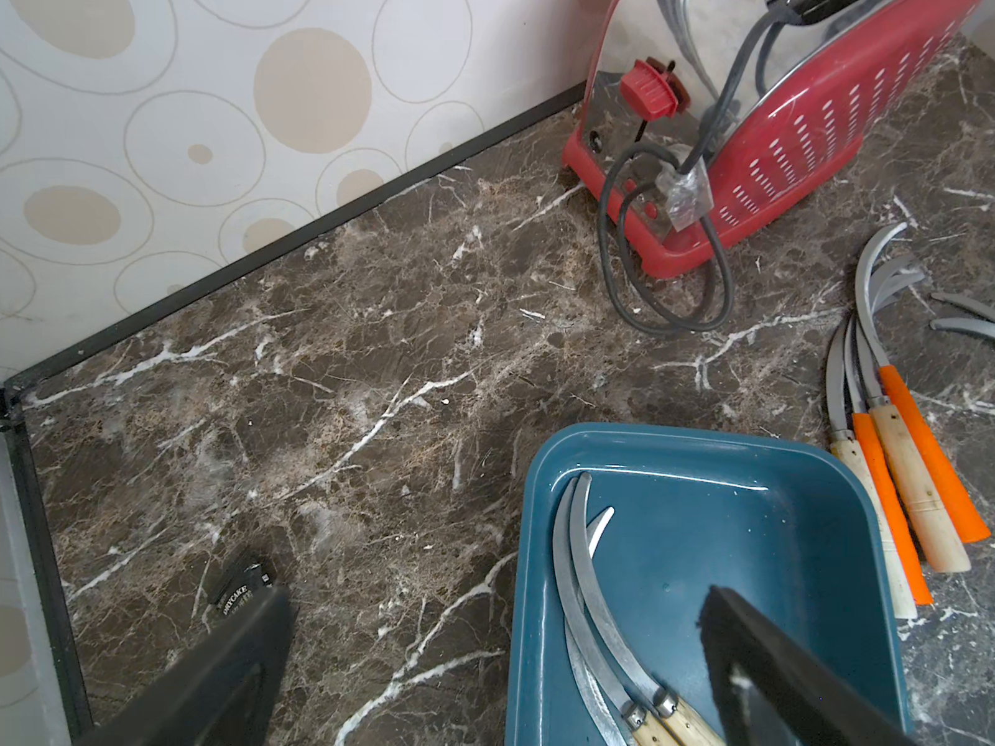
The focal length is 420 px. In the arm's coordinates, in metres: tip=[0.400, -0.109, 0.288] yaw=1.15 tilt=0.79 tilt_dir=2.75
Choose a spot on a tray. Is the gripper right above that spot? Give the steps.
Tray: at (740, 511)
Where the gripper would land: (509, 544)
Error right in the picture: about 0.200 m
Error up in the picture: about 0.024 m
Picture right, in the arm's axes = (cos(yaw), sin(yaw)) = (cos(1.15), sin(1.15)) = (0.408, 0.913)
Picture up, in the arm's axes = (-sin(yaw), cos(yaw)) = (-0.913, 0.408)
Move = error right * picture right + error up * picture up = 0.200 * (0.408, 0.913) + 0.024 * (-0.913, 0.408) = (0.060, 0.192) m
Target = tip + move = (0.400, -0.109) + (0.060, 0.192) = (0.460, 0.083) m
Length of the move = sqrt(0.060^2 + 0.192^2) = 0.201 m
Lined up (within 0.02 m)? 0.201 >= 0.02, so no
